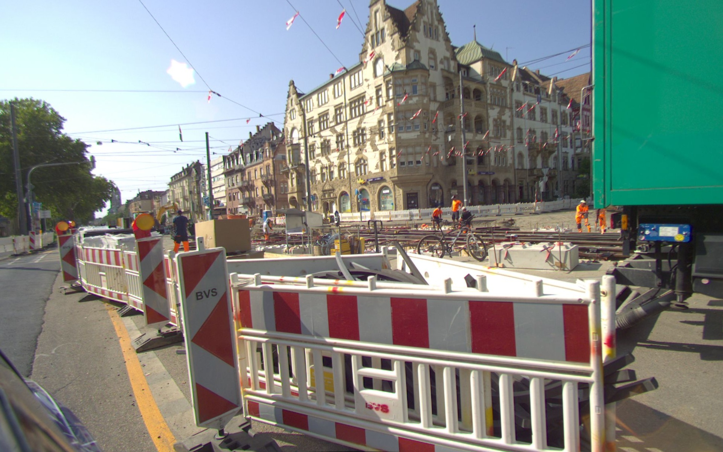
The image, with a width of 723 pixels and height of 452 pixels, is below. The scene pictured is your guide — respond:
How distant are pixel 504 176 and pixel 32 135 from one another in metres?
55.7

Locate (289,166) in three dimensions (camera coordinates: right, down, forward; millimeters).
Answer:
(-10665, -9015, 59827)

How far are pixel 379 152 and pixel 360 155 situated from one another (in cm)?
370

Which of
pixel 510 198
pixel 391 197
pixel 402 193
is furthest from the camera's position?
pixel 510 198

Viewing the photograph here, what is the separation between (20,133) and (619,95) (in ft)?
191

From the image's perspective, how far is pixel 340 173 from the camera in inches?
2001

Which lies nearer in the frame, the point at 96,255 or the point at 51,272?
the point at 96,255

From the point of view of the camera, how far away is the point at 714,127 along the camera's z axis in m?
2.66

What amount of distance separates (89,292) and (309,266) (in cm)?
489

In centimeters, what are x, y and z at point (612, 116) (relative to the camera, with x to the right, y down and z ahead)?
(210, -86, 308)

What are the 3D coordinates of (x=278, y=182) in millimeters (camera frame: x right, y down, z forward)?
(-14019, -7309, 67768)

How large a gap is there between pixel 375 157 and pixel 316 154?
13.9m

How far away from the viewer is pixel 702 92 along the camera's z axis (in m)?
2.69

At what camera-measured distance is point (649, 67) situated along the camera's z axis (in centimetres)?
288

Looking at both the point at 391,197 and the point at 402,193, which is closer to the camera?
the point at 402,193

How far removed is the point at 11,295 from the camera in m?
7.39

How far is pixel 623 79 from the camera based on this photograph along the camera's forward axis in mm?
3024

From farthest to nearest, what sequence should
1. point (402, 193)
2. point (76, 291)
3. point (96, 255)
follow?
point (402, 193) > point (76, 291) > point (96, 255)

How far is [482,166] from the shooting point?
147 feet

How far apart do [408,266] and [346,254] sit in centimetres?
237

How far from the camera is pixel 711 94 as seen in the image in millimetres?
2655

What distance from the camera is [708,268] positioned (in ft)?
9.60

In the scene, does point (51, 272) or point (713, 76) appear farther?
point (51, 272)
